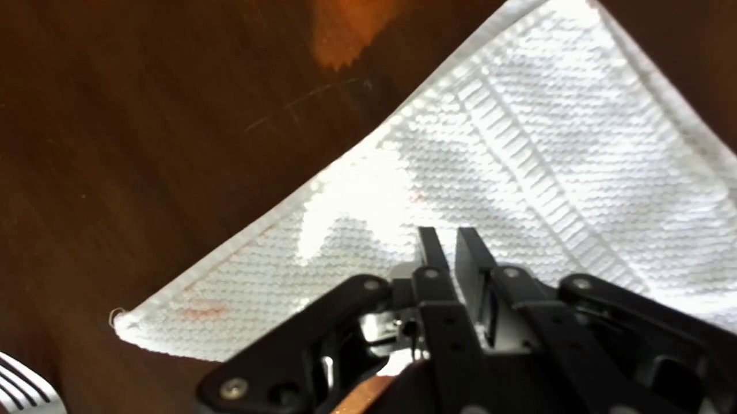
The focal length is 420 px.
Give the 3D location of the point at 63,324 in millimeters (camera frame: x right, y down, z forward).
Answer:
(-156, 58, 214)

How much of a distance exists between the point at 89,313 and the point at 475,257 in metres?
0.195

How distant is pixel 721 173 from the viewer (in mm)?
209

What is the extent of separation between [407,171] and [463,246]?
0.055m

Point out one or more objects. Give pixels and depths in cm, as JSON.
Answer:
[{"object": "knit white cloth", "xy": [328, 269], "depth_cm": 20.5}, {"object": "fork", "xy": [26, 385], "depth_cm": 21.4}]

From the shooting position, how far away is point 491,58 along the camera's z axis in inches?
7.64

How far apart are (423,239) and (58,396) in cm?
20.7

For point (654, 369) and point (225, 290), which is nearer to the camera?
point (654, 369)

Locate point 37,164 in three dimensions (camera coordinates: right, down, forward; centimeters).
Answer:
(-16.2, -2.2, 20.5)

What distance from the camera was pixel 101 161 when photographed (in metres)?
0.206

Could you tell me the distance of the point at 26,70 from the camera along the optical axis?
0.657 ft

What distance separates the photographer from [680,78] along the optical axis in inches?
8.32

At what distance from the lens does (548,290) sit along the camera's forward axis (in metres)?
0.126

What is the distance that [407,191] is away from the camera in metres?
0.202

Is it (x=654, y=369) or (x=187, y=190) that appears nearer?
(x=654, y=369)

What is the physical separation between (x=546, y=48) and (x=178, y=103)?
6.92 inches

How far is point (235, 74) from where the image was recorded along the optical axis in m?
0.204
